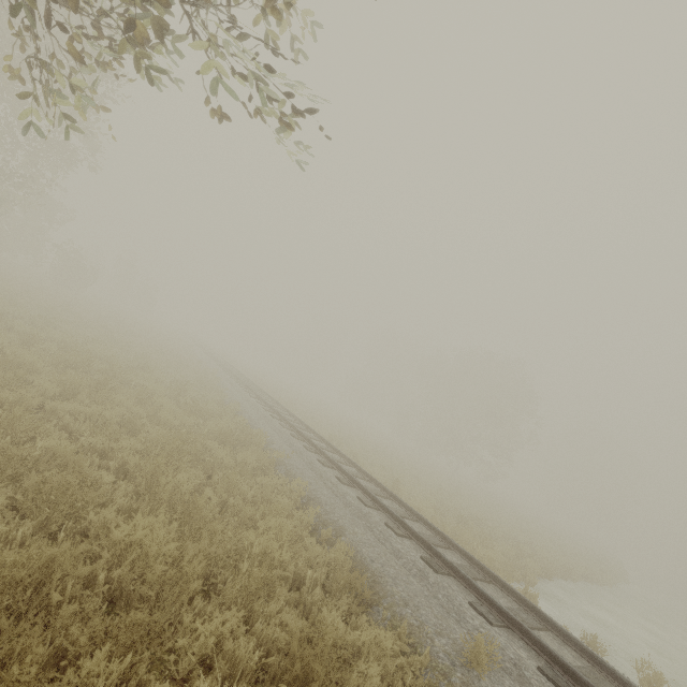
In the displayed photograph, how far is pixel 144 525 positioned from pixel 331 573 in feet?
10.0

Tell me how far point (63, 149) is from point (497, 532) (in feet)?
97.0

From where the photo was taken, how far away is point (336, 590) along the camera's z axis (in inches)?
192

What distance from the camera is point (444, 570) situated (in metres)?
6.84

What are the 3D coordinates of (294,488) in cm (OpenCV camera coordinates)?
(-114, 340, 803)

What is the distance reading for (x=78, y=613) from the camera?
289 centimetres

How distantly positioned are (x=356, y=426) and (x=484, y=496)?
1402 centimetres

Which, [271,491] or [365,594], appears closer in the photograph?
[365,594]

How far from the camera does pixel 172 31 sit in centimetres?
354

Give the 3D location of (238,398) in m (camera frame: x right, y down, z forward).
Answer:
(-5.09, 2.69, 16.70)

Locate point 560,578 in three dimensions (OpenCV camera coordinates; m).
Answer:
(9.87, 10.65, 15.60)

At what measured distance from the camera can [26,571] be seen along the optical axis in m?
2.79

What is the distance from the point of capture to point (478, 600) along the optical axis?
6352mm

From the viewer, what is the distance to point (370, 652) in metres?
4.08

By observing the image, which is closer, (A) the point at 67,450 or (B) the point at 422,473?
(A) the point at 67,450

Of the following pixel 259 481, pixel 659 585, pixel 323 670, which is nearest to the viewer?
pixel 323 670

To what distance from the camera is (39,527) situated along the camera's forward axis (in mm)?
3814

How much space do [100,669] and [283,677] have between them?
157 cm

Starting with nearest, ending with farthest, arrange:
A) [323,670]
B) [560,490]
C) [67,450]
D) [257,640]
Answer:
[323,670] → [257,640] → [67,450] → [560,490]

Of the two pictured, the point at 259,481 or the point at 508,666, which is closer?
the point at 508,666
